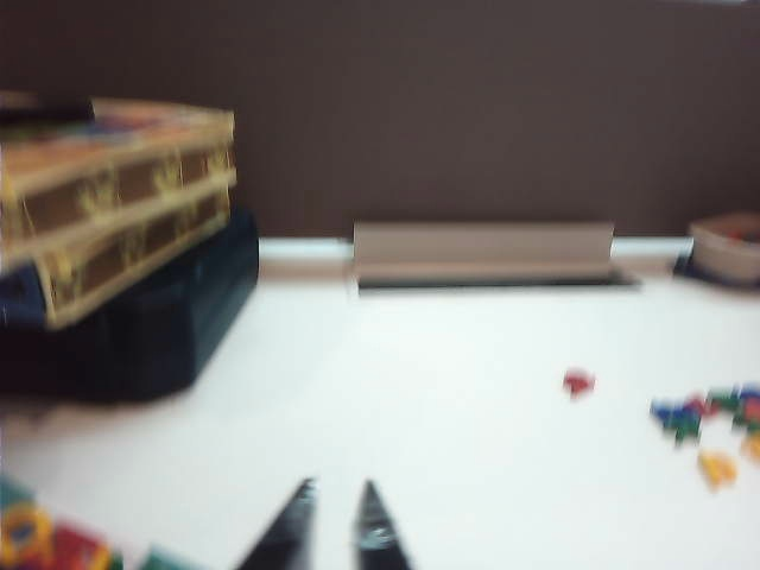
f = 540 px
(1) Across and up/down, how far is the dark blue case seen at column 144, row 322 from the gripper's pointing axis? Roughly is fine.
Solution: 18 centimetres to the left, 14 centimetres down
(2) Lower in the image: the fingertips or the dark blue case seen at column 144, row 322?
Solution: the fingertips
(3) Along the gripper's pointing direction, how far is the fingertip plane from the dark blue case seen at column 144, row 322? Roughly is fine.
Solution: 27 centimetres
